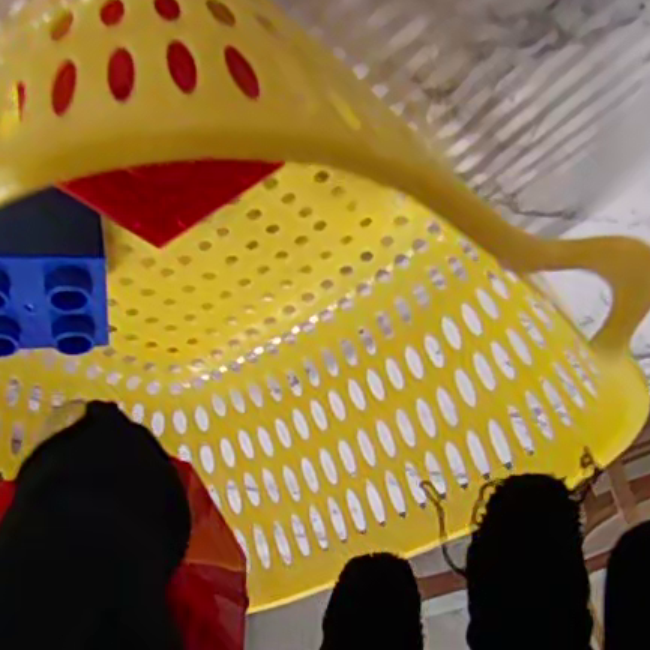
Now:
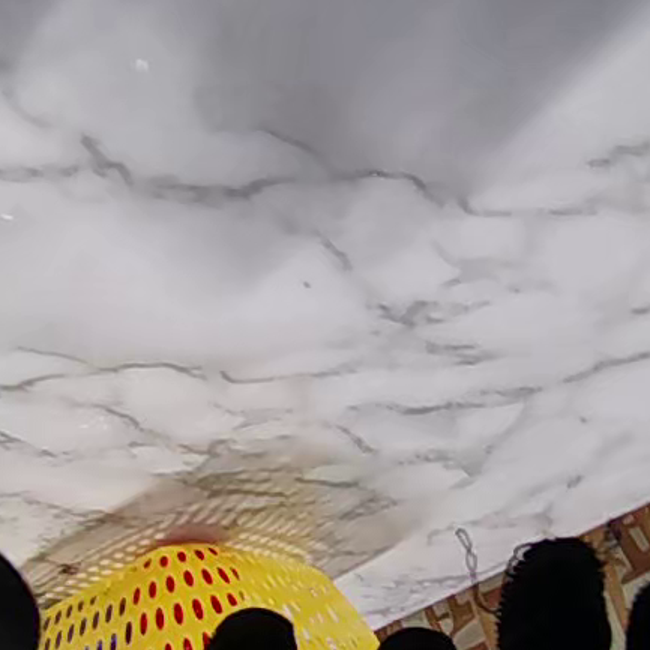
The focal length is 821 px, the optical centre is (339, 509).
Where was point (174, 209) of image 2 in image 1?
out of view
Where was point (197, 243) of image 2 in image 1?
out of view
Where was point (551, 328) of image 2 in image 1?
out of view
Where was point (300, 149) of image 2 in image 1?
out of view
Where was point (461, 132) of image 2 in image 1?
out of view
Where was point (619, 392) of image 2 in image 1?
out of view
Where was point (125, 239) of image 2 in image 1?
out of view
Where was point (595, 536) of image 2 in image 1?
out of view
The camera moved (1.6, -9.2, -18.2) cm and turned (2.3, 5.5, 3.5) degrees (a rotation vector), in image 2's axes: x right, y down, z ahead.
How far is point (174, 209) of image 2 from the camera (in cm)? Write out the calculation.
Same point in image 1: out of view, so can't triangulate
Depth: about 16.7 cm
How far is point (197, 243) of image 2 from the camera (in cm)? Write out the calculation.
Same point in image 1: out of view, so can't triangulate
Depth: about 17.7 cm
